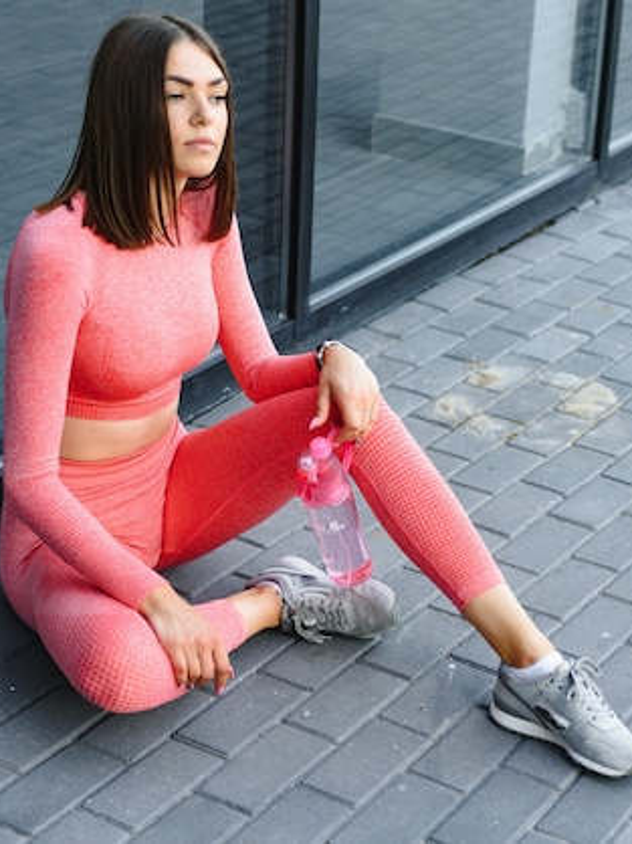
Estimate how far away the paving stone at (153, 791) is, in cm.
343.2
